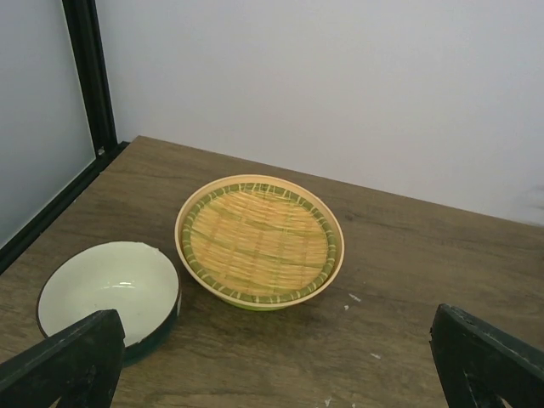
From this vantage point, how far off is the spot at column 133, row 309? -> roughly 33.0 centimeters
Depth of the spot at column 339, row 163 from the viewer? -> roughly 55.7 centimeters
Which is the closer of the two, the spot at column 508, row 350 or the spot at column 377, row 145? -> the spot at column 508, row 350
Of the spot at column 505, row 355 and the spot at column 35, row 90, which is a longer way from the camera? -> the spot at column 35, row 90
